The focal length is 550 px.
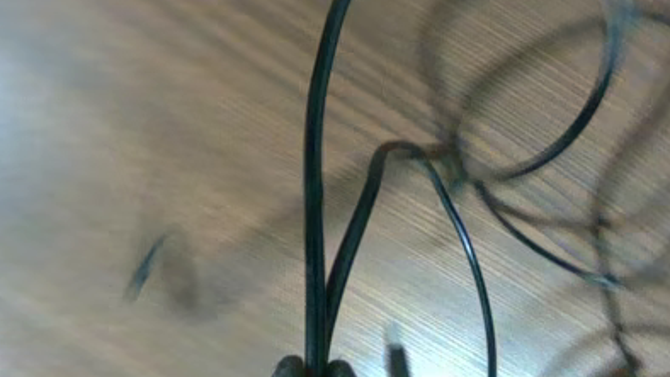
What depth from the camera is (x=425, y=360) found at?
281mm

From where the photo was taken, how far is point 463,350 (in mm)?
279

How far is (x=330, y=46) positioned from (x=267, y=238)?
3.88 inches

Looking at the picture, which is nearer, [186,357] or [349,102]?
[349,102]

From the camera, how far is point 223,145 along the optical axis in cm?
27.0

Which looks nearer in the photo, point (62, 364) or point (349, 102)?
point (349, 102)

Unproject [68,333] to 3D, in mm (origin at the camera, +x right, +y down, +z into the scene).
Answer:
(-142, 78, 290)

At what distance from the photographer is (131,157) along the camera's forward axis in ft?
0.897

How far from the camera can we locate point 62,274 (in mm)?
285

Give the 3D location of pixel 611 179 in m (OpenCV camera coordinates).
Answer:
(0.130, -0.004, 0.262)

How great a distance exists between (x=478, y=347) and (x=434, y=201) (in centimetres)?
7.8

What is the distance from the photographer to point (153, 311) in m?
0.286

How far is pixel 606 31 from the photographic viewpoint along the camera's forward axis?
0.252 metres

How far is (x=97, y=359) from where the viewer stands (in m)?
0.292

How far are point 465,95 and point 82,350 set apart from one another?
0.779 feet

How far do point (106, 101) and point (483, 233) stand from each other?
0.196 meters

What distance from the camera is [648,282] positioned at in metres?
0.268

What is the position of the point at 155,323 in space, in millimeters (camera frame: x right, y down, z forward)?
(-94, 71, 287)

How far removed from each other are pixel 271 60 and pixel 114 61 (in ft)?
0.254

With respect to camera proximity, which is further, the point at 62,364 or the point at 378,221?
the point at 62,364

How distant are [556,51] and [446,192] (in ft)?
0.269
